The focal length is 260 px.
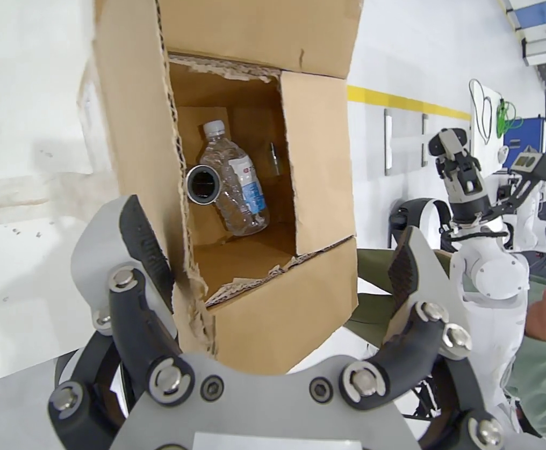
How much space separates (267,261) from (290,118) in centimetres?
17.7

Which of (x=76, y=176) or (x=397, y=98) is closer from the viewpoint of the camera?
(x=76, y=176)

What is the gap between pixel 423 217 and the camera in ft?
6.420

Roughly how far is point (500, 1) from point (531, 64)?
1706 mm

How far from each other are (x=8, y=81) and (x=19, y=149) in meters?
0.072

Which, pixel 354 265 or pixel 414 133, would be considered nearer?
pixel 354 265

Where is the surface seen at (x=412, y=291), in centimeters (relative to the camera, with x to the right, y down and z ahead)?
(5.0, 2.4, 9.4)

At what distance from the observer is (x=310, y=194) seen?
1.096 ft

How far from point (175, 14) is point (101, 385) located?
237mm

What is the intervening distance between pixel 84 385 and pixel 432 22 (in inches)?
129.69

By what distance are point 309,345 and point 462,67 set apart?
12.550 ft

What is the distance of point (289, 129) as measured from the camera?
29.4 cm

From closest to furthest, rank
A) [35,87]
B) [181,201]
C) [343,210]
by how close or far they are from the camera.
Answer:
[181,201] < [35,87] < [343,210]

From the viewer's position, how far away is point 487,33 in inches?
131.98

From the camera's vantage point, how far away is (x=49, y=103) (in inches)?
10.23

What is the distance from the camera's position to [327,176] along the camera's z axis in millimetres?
351

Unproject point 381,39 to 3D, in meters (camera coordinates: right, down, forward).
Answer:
(0.773, -1.316, 1.727)

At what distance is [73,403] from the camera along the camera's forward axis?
0.064 metres

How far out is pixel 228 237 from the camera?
433mm

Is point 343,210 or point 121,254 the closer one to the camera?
point 121,254

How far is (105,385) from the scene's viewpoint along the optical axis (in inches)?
2.98

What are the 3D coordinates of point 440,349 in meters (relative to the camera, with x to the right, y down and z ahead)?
(0.051, 0.038, 0.079)

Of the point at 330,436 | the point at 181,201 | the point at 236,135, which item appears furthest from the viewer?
the point at 236,135
